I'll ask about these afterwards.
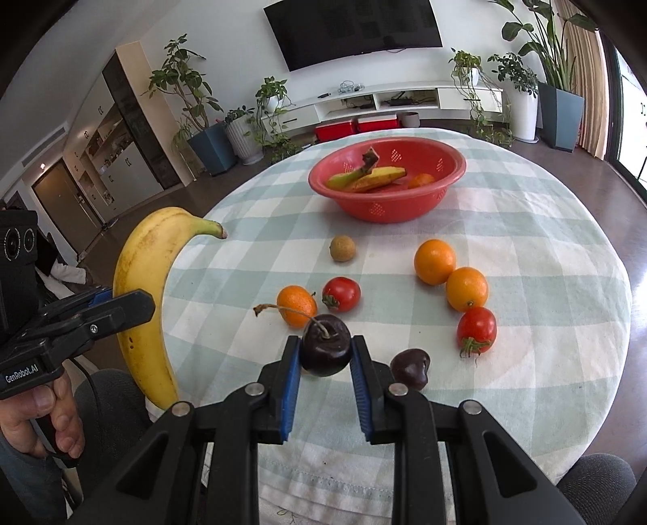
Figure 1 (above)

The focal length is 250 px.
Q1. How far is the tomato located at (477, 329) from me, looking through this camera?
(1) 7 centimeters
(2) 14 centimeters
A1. (2) 14 centimeters

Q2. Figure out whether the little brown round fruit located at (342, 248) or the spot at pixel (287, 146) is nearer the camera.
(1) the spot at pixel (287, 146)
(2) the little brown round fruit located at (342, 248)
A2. (2) the little brown round fruit located at (342, 248)

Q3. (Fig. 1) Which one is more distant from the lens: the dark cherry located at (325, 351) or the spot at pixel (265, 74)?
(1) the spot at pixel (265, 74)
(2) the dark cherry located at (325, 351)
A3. (1) the spot at pixel (265, 74)

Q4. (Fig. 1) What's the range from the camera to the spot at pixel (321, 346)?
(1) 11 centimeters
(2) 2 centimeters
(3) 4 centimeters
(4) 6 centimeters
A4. (1) 11 centimeters

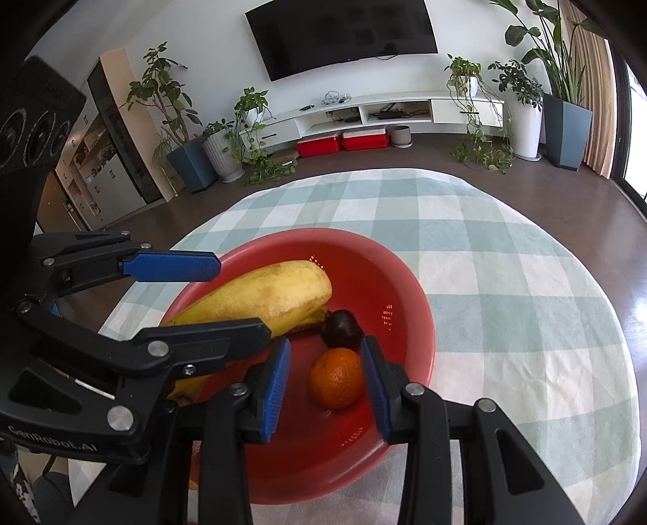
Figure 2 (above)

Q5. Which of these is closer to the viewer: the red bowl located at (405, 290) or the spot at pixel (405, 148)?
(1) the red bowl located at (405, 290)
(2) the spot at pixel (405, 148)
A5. (1) the red bowl located at (405, 290)

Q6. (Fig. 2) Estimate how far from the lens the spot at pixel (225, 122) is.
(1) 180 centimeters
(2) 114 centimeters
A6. (1) 180 centimeters

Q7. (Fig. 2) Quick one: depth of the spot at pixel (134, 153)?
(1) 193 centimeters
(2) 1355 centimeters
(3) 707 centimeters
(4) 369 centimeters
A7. (1) 193 centimeters

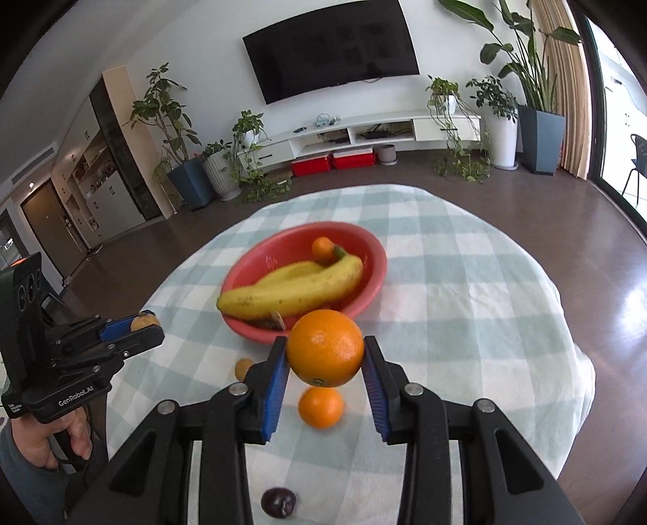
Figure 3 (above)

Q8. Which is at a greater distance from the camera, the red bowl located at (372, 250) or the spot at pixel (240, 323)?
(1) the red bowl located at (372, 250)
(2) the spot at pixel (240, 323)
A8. (1) the red bowl located at (372, 250)

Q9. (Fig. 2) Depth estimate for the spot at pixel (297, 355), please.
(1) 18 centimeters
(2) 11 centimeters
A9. (1) 18 centimeters

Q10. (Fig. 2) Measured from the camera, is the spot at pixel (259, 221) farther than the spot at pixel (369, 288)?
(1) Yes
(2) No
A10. (1) Yes

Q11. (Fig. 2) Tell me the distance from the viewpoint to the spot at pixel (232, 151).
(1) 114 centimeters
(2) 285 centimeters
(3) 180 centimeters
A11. (3) 180 centimeters

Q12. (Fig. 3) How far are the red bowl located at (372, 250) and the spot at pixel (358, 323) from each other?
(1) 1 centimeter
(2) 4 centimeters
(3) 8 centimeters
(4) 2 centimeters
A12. (3) 8 centimeters

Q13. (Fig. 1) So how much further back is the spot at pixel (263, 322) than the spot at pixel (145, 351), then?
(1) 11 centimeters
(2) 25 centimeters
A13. (1) 11 centimeters

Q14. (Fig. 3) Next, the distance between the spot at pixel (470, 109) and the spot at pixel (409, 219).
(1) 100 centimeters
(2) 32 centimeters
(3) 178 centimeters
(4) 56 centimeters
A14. (3) 178 centimeters

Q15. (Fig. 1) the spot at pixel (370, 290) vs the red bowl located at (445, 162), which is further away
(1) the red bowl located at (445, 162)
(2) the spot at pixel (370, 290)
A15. (1) the red bowl located at (445, 162)

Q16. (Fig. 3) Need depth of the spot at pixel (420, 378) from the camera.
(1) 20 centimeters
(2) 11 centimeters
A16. (1) 20 centimeters

